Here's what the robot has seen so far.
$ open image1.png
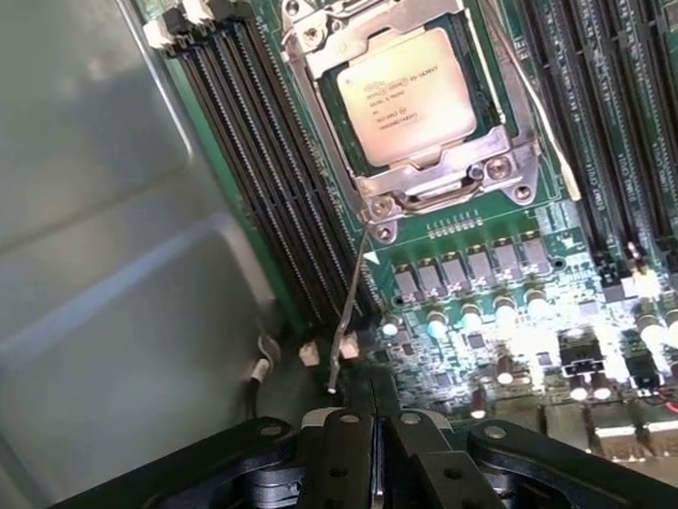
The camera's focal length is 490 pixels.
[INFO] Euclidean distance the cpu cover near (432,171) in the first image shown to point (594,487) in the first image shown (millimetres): 120
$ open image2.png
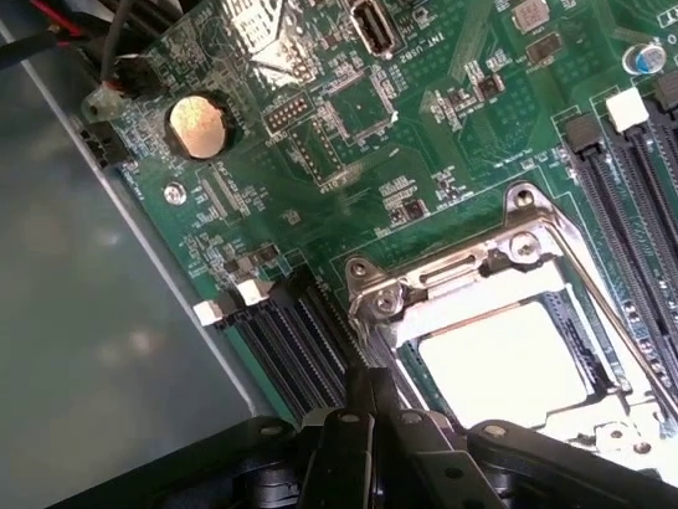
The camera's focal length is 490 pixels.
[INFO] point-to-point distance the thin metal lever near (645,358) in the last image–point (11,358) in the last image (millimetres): 177
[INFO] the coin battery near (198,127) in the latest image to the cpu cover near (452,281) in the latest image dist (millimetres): 93
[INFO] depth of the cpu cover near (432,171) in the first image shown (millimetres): 180
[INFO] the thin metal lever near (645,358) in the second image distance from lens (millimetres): 148
